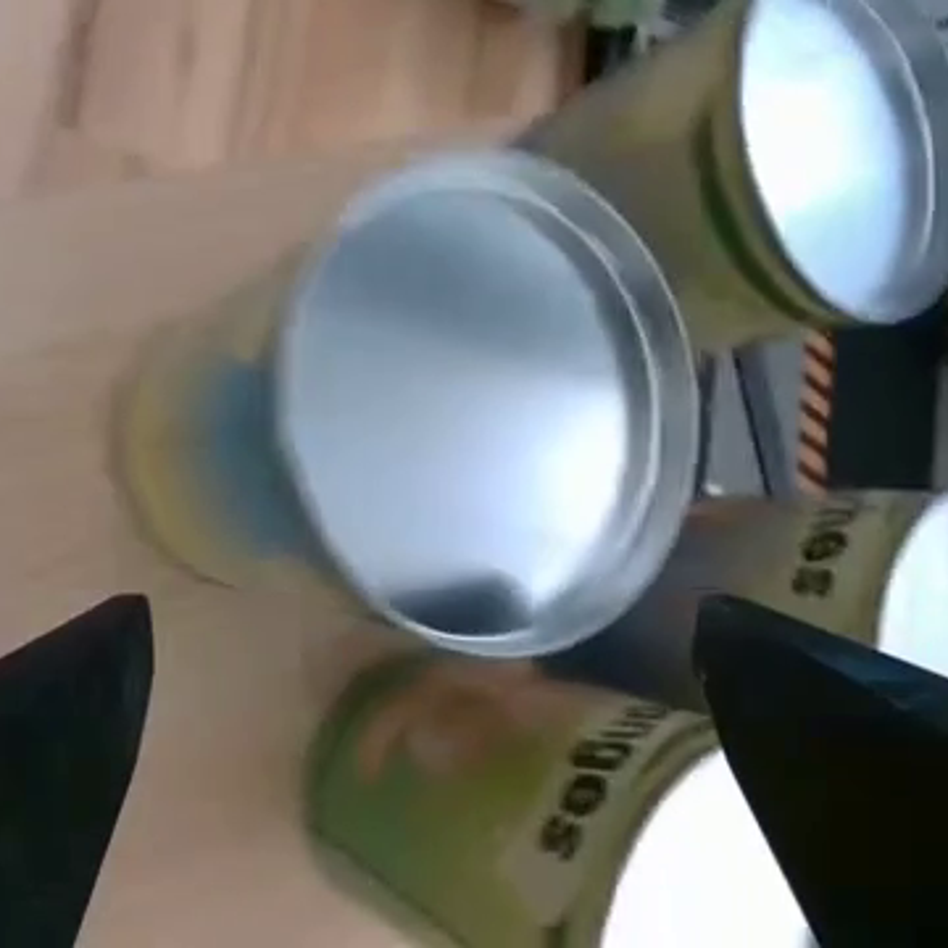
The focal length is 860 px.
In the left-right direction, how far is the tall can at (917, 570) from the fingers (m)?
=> 0.096 m to the right
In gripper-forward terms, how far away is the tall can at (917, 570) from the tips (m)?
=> about 0.049 m
